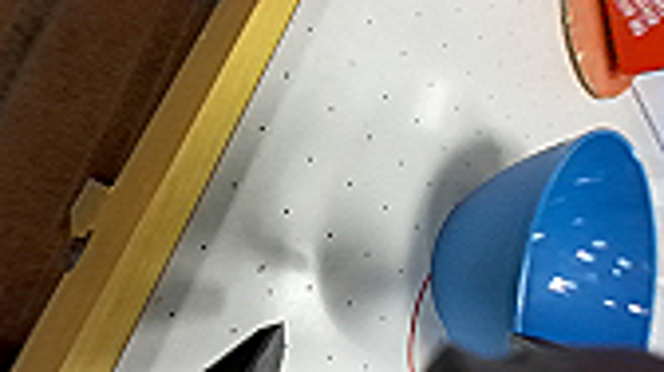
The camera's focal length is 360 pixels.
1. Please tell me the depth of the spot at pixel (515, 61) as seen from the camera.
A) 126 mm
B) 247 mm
B
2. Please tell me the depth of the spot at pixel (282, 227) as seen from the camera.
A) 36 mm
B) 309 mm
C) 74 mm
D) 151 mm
D
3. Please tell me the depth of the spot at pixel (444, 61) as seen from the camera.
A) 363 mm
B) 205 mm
B
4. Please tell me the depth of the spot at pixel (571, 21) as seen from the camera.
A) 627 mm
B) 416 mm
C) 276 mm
C
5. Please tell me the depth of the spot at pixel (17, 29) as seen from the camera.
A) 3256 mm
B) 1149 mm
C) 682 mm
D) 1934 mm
C
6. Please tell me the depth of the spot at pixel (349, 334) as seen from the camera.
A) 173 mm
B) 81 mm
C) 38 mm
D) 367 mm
A
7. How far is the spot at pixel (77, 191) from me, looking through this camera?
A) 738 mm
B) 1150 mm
A
